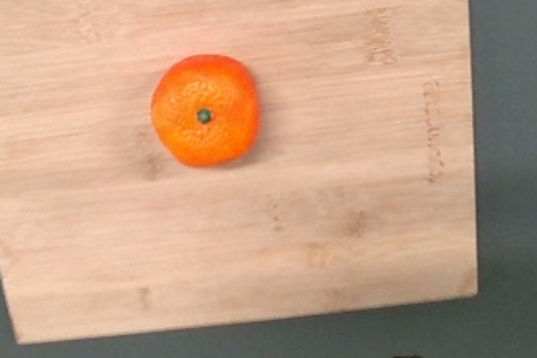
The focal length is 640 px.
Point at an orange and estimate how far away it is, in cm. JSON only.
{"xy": [204, 100], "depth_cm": 36.1}
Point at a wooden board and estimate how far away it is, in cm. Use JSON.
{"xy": [348, 208], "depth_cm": 43.6}
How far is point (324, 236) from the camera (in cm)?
44.1
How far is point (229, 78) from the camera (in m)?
0.367
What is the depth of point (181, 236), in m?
0.441
